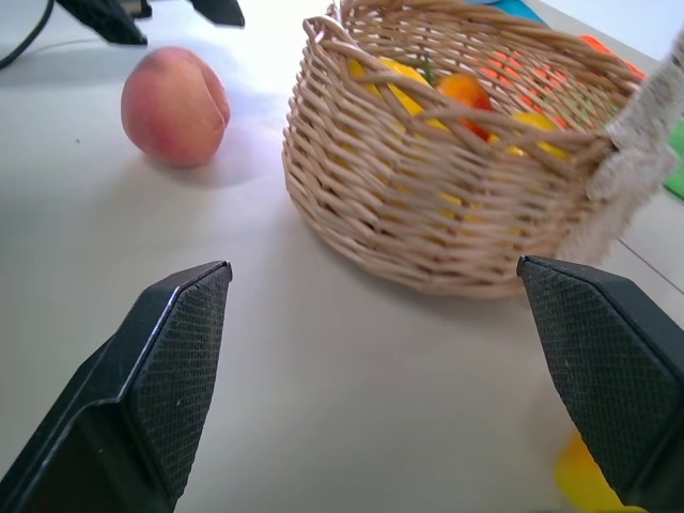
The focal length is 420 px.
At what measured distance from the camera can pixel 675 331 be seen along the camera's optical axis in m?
0.063

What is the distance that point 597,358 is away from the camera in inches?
2.83

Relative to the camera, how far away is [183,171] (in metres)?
0.281

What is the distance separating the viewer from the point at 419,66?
328 mm

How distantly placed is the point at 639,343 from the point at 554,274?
26 millimetres

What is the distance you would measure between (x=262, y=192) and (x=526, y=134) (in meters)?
0.171

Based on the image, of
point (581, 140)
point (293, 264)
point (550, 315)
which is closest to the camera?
point (550, 315)

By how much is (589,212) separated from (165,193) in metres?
0.235

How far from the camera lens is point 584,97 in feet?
0.912

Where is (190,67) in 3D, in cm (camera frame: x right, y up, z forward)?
(-9.0, 11.6, 25.8)

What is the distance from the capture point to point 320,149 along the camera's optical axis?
216 mm

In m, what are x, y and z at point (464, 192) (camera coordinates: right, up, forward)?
(0.054, 0.027, 0.179)

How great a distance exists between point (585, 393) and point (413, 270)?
139 millimetres

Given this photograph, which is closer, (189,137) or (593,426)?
(593,426)

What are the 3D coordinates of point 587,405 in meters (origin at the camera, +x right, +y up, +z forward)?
(0.045, -0.027, 0.075)

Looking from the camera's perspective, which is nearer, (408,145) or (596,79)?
(408,145)

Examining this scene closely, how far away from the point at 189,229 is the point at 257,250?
42mm

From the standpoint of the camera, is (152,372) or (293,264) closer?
(152,372)

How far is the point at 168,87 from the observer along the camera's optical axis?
9.79 inches

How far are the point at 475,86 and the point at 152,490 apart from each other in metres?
0.300

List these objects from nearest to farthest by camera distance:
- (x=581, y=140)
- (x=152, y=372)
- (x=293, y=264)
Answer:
(x=152, y=372) → (x=581, y=140) → (x=293, y=264)

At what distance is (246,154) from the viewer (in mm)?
308

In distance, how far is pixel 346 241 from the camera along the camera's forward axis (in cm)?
22.3
